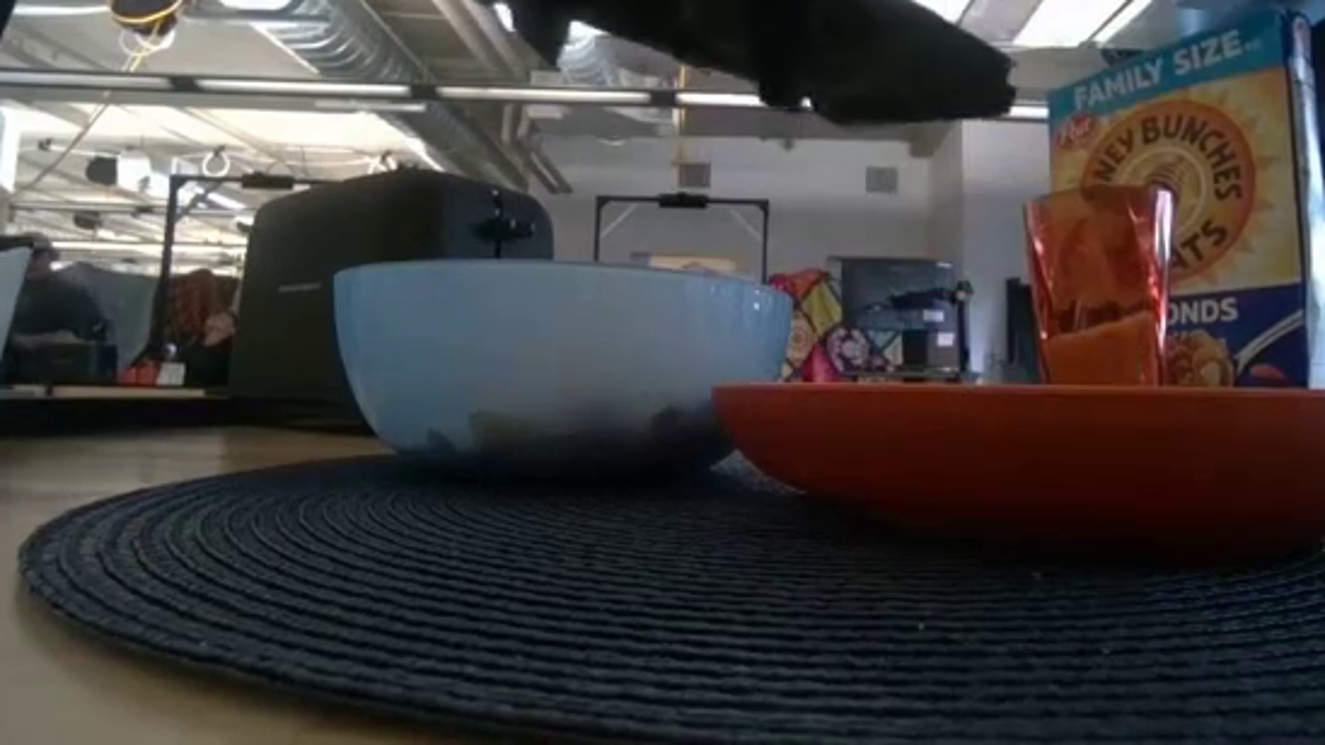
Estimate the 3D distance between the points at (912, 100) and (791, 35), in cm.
8.6
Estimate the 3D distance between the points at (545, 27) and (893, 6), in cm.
16.5
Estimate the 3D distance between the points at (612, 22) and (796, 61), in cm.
11.0
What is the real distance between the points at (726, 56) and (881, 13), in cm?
7.0
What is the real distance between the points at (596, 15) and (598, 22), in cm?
0.5
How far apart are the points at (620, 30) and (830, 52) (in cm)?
10.8
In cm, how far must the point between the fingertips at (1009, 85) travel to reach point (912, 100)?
4.7
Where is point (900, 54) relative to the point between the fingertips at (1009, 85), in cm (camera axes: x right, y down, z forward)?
-4.5, -0.5, -2.1
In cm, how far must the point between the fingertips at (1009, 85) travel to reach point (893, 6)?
5.8
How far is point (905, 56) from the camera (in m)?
0.280
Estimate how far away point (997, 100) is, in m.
0.322
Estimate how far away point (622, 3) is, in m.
0.330
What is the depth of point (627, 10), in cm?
33.1
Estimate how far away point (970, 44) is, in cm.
27.7
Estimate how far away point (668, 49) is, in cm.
33.1
